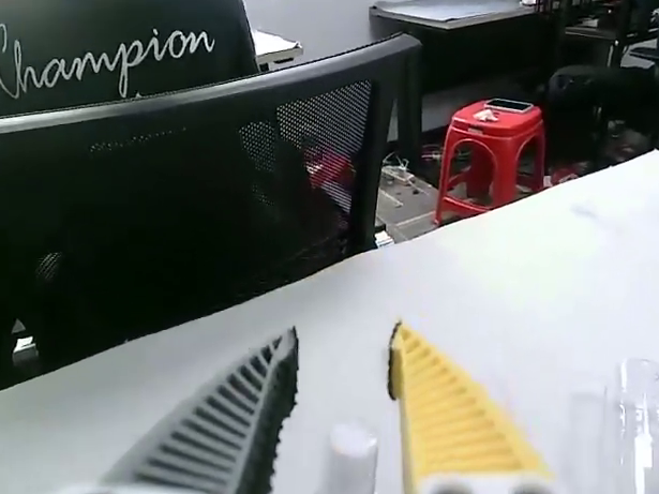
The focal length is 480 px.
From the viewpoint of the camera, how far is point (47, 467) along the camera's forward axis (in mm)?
320

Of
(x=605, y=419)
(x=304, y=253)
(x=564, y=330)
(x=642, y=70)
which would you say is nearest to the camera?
(x=605, y=419)

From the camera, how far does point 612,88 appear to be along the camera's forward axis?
4.715 ft

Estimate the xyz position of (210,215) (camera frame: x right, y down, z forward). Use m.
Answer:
(-0.123, -0.032, 0.501)

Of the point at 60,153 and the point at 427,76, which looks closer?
the point at 60,153

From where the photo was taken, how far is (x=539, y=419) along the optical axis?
1.033 ft

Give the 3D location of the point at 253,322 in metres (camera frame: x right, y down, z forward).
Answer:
(-0.065, 0.065, 0.417)

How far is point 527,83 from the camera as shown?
2.13 m

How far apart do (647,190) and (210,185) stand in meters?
0.47

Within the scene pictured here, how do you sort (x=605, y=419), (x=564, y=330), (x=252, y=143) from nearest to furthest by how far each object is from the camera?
1. (x=605, y=419)
2. (x=564, y=330)
3. (x=252, y=143)

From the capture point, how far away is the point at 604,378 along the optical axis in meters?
0.34

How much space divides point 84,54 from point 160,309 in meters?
0.36

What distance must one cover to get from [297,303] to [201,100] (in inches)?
7.38

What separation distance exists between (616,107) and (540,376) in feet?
4.71

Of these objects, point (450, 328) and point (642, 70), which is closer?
point (450, 328)

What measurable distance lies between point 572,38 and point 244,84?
1.60 m

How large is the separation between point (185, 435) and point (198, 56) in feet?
2.32

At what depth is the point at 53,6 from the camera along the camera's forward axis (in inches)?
24.49

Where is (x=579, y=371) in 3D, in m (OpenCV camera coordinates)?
(0.177, 0.088, 0.343)

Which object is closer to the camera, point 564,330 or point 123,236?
point 564,330

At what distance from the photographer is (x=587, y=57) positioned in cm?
160.1

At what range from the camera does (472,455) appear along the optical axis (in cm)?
8.4

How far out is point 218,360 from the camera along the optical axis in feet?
1.26
